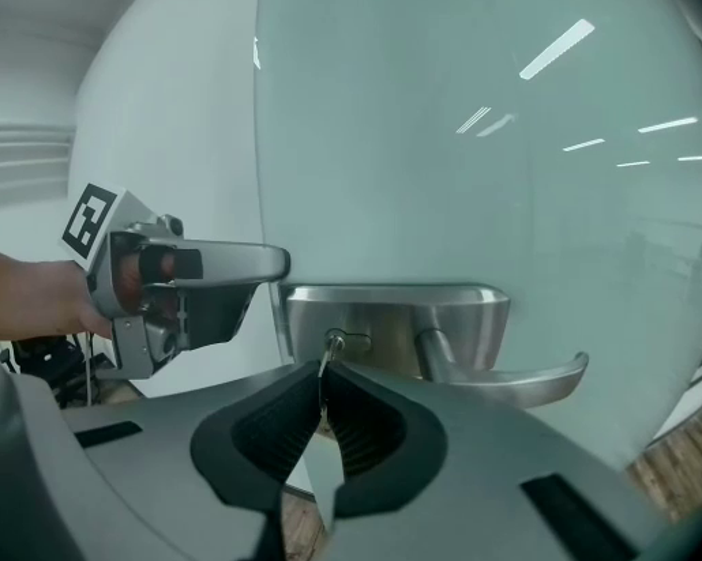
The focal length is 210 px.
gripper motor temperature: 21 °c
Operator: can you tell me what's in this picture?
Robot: a gripper is holding a key up to the metal lock on a frosted glass door with a lever handle, while a hand on the left holds another gripper-like device with a black and white marker on it.
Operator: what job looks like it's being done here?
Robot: it looks like a key is being used in a glass door's lock.
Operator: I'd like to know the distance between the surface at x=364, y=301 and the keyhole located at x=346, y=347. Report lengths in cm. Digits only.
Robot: 3.9
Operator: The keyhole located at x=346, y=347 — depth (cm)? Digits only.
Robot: 15.5
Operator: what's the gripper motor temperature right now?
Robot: the gripper motor is at 21 °c.
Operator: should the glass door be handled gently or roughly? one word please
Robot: gently
